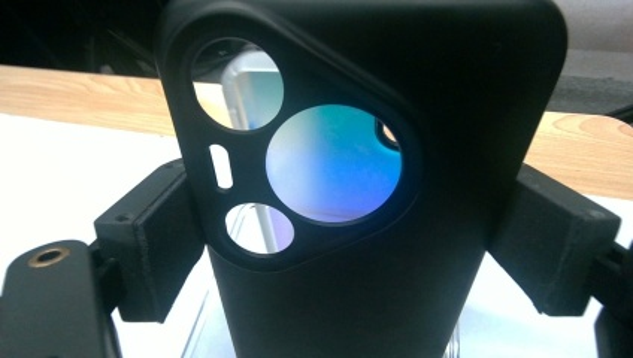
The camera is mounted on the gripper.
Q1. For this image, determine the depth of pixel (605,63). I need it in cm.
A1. Around 118.4 cm.

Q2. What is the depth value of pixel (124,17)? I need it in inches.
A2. Looks like 49.8 in.

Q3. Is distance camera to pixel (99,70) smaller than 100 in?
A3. Yes.

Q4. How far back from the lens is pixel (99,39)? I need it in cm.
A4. Depth: 127.8 cm.

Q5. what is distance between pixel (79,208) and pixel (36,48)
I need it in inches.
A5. Estimated: 53.9 in.

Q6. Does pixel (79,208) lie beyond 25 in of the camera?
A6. No.

